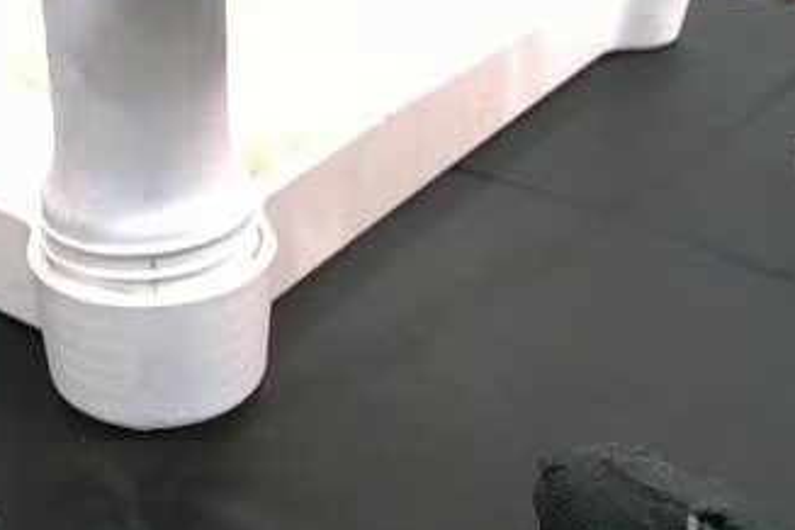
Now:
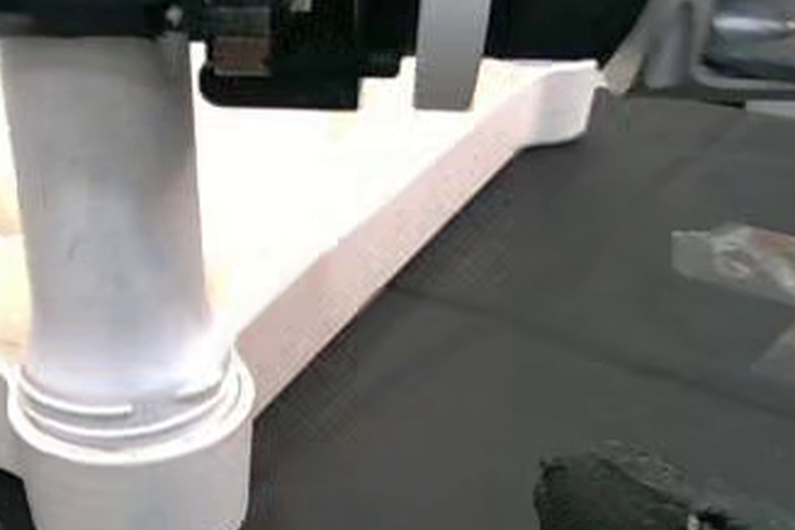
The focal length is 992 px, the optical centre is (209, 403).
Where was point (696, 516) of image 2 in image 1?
on the gripper
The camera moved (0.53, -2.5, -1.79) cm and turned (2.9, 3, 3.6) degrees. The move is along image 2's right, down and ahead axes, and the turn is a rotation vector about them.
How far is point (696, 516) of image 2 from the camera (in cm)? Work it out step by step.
Match in image 1: it moves with the camera, so can't triangulate
Depth ~ 7.3 cm
